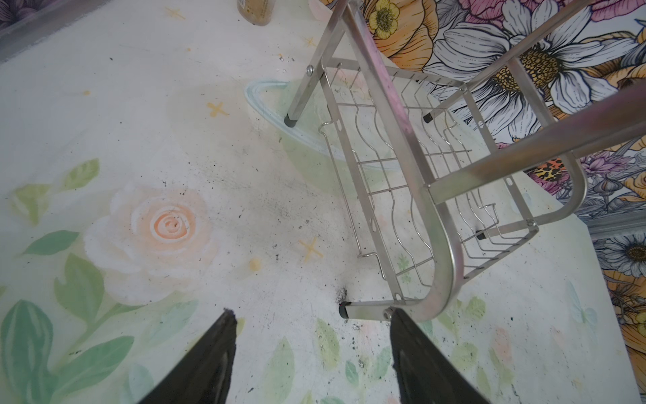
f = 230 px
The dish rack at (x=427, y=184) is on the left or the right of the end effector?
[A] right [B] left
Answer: [A]
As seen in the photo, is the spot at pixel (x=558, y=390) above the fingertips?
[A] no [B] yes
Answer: [A]
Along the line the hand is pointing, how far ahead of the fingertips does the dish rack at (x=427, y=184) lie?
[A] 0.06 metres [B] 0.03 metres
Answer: [A]
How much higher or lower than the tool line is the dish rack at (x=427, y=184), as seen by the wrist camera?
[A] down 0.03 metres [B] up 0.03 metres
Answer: [B]
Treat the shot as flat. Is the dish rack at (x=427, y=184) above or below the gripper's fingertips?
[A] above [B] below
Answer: [A]
